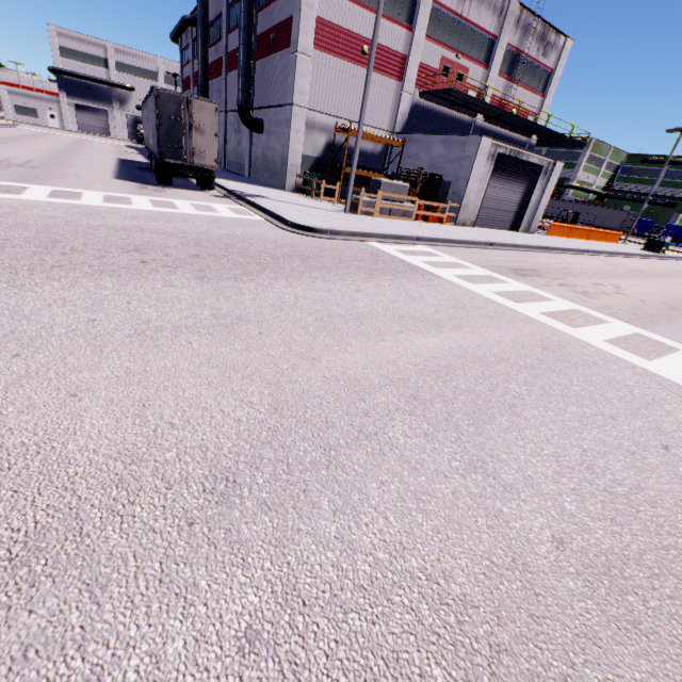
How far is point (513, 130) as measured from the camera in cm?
3050

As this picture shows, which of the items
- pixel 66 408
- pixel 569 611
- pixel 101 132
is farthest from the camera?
pixel 101 132

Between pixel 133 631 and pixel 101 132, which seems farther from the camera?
pixel 101 132

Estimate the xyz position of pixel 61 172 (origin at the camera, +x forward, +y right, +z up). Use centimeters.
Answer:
(1530, -1255, 758)

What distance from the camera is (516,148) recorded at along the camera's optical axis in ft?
68.9

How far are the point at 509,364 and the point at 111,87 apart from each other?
8732 centimetres

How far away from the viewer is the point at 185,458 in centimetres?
268

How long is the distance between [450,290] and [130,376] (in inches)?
282

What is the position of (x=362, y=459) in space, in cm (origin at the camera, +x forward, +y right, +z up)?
(298, 19, -104)

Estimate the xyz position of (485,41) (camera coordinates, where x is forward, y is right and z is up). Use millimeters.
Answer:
(25469, 10784, 22405)

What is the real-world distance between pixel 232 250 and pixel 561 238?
92.9ft

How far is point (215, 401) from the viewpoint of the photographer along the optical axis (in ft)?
11.0

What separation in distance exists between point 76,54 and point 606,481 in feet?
295

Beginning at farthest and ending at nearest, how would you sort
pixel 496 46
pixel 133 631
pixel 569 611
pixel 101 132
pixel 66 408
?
pixel 101 132, pixel 496 46, pixel 66 408, pixel 569 611, pixel 133 631

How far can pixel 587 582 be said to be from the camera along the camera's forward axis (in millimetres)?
2330

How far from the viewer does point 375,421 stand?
348cm

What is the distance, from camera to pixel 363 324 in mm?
5656

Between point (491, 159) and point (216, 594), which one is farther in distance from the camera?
point (491, 159)

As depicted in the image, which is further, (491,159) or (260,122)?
(260,122)

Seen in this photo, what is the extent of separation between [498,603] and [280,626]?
1.33m

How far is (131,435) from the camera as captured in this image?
2.79 m

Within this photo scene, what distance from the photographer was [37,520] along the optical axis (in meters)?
2.09

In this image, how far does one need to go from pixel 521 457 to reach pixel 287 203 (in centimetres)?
1648
